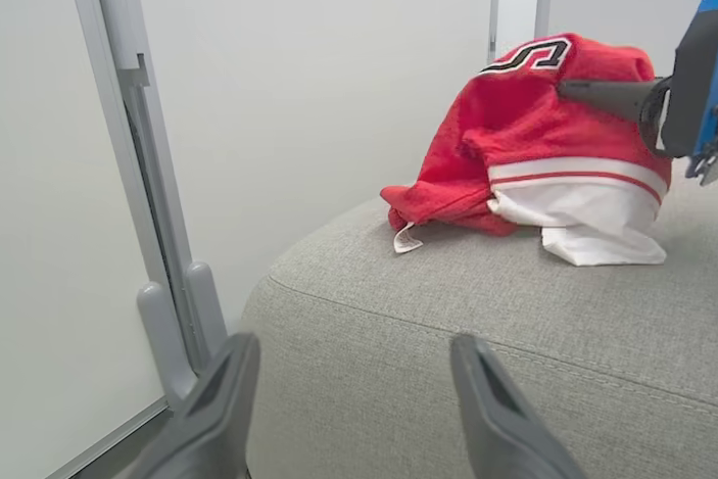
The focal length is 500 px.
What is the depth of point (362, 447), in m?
0.363
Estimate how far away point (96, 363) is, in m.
0.604
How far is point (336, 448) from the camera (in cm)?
38.0
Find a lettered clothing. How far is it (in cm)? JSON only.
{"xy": [533, 134], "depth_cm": 35.2}
